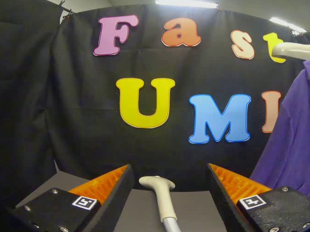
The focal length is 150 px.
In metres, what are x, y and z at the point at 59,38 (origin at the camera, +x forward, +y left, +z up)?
(0.654, 0.590, 0.499)

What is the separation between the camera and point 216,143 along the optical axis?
788 mm

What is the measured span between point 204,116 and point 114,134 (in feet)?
1.644

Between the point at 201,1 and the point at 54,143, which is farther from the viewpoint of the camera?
the point at 201,1

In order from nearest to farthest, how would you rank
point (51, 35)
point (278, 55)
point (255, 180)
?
point (278, 55), point (255, 180), point (51, 35)

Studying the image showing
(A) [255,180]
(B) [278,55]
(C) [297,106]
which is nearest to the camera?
(C) [297,106]

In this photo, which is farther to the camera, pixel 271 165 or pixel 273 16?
pixel 273 16

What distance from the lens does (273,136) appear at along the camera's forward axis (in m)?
0.263

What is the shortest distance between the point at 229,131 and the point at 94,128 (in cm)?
75.0

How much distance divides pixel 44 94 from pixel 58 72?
0.161 meters

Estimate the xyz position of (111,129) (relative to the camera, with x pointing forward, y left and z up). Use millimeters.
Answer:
(806, 241, -87)

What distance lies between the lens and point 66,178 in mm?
399

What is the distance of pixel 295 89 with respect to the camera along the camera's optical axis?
0.717 feet

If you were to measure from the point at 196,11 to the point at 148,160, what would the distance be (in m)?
1.113

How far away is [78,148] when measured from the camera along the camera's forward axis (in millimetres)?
782

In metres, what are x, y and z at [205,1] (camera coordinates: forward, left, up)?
(1.816, -0.832, 2.311)

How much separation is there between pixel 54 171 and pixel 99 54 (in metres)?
0.825

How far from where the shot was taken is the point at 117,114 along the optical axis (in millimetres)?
805

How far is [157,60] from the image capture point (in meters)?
0.776

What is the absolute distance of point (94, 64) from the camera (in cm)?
74.5

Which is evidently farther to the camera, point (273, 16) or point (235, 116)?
point (273, 16)

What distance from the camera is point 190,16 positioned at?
732 mm

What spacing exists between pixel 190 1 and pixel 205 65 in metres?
2.295
